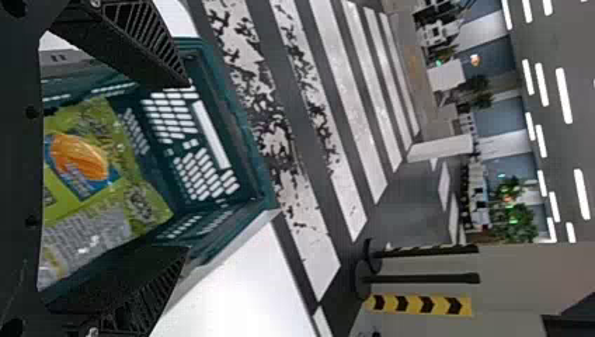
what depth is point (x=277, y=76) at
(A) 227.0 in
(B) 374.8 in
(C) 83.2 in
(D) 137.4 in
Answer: C
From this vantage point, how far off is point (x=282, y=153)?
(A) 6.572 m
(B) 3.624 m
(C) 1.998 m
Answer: C
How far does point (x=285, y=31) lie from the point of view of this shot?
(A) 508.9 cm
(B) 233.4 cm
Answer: B
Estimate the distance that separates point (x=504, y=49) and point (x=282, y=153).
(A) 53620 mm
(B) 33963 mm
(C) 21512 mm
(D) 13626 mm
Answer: D
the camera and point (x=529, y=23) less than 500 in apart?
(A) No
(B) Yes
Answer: B
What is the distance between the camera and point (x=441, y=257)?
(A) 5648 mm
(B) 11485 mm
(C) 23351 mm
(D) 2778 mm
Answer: D
